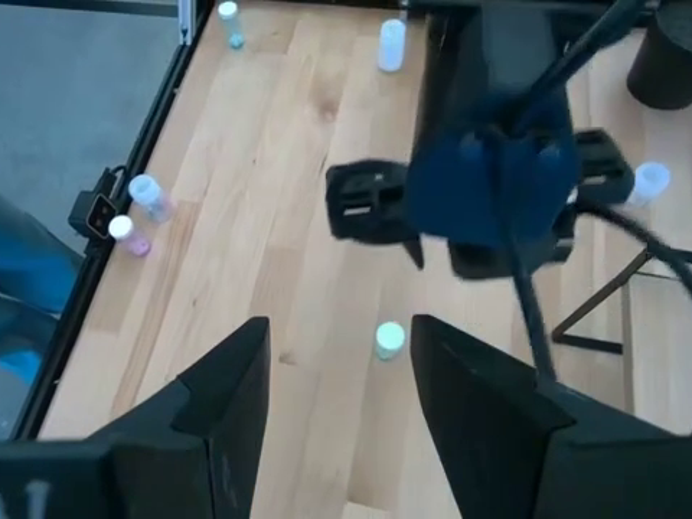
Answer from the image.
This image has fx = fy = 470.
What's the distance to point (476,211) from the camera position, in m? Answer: 0.186 meters
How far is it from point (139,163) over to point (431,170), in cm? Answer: 53.0 centimeters
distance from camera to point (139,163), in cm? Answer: 59.6 centimeters
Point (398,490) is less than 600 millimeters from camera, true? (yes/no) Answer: Yes
